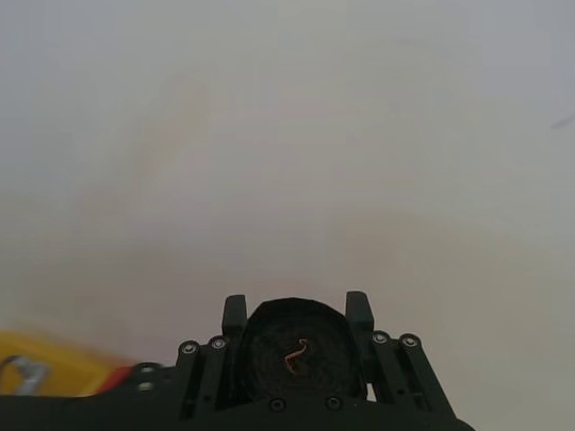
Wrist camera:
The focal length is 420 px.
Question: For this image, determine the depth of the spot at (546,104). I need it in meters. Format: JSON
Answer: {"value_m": 0.225}

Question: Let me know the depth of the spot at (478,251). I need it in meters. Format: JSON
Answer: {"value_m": 0.268}

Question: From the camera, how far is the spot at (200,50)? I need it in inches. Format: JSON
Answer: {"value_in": 10.9}

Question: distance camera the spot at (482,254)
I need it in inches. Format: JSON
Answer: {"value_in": 10.5}

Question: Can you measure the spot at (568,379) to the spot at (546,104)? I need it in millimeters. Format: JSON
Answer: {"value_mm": 187}

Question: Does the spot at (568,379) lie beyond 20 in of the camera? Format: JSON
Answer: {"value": false}

